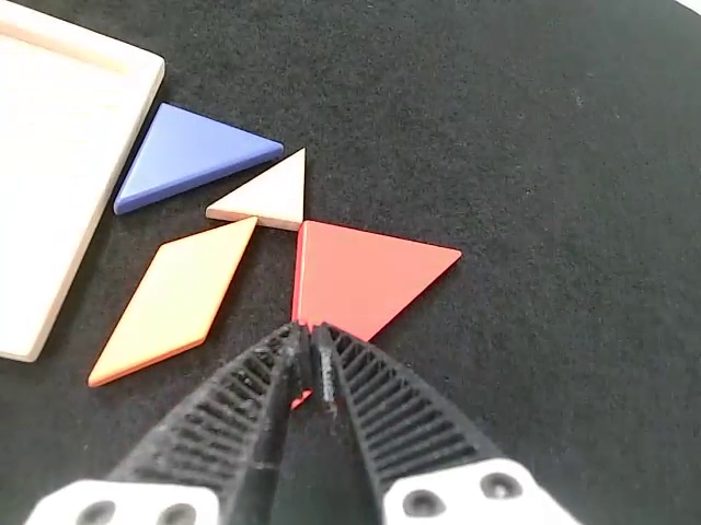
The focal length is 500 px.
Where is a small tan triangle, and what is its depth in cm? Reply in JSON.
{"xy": [267, 197], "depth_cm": 18.2}
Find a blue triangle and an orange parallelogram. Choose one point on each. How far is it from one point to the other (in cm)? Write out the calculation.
Blue triangle: at (185, 153), depth ≈ 17.6 cm
Orange parallelogram: at (174, 295), depth ≈ 15.7 cm
Difference in the image plane ≈ 4.9 cm
Depth difference = 17.6 - 15.7 = 1.9 cm
Distance = √(difference in the image plane² + depth difference²) = √(4.9² + 1.9²) = 5.3 cm
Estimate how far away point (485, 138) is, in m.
0.24
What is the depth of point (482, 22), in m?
0.27
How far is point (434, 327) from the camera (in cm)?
18.9
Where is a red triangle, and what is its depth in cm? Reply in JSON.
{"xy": [357, 279], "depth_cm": 17.9}
